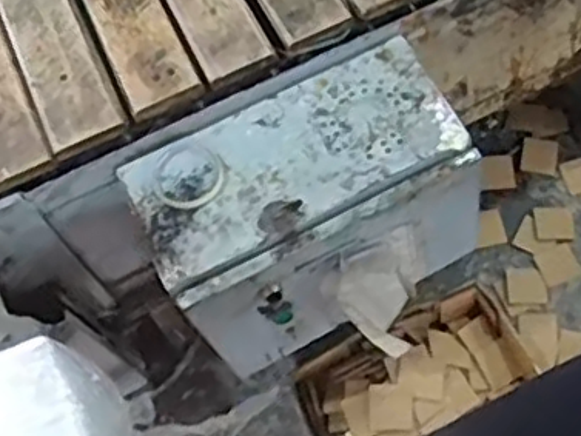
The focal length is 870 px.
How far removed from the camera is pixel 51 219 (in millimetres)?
1131

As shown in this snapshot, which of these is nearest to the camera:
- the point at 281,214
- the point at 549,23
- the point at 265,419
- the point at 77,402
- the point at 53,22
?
the point at 77,402

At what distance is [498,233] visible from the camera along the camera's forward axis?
5.096 feet

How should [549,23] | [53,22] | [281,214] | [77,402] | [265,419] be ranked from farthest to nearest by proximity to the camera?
[265,419], [549,23], [53,22], [281,214], [77,402]

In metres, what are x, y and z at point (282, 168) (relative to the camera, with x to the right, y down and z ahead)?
(-0.009, -0.061, 1.075)

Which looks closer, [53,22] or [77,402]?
[77,402]

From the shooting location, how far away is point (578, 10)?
4.206ft

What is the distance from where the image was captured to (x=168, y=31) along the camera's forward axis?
111.5cm

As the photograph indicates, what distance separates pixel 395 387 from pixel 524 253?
0.376 m

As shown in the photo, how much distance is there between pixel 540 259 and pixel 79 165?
2.774ft

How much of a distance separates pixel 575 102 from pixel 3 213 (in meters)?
1.058

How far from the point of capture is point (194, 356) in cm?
152.1

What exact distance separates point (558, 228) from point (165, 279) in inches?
32.55

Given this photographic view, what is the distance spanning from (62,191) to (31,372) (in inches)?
12.56

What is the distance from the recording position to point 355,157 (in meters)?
1.060

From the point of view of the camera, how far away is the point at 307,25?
1.102 m

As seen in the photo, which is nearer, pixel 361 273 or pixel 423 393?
pixel 361 273

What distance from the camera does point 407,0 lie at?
1114 millimetres

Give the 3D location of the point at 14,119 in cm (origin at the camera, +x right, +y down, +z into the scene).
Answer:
(-33.3, -12.1, 109.7)

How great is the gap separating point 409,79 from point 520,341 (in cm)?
51.5

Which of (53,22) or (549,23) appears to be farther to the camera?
(549,23)

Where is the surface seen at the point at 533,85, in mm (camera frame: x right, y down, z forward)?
(402, -219, 1397)

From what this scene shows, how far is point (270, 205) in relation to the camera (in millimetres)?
1048
